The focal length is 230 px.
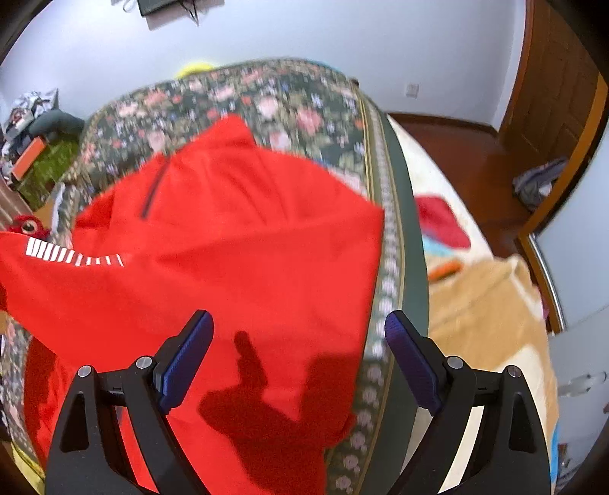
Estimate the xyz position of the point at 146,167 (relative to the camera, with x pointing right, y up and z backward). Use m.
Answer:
(-0.219, 0.121, -0.273)

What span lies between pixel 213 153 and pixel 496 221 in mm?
1199

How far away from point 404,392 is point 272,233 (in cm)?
16.4

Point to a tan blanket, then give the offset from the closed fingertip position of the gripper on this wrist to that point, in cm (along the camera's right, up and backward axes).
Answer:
(483, 304), offset (17.0, -1.2, -3.1)

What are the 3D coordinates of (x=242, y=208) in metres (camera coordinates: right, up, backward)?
(-0.049, 0.038, -0.204)

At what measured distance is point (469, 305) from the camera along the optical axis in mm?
164

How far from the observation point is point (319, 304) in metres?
0.16

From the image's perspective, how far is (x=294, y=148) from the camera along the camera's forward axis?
0.33 m

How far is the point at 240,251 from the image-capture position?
184mm

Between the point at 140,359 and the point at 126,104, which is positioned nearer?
the point at 140,359

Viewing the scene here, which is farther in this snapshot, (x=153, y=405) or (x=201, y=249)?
(x=201, y=249)

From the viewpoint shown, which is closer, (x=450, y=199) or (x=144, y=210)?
(x=144, y=210)

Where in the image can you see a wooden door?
(551,83)

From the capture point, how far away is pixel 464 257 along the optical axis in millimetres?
228

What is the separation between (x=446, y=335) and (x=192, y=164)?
1.007ft

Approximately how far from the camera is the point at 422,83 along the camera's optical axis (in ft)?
3.35

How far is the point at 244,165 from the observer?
22.5cm

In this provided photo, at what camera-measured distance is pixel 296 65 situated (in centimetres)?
42.5

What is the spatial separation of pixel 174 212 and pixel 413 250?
0.24 meters
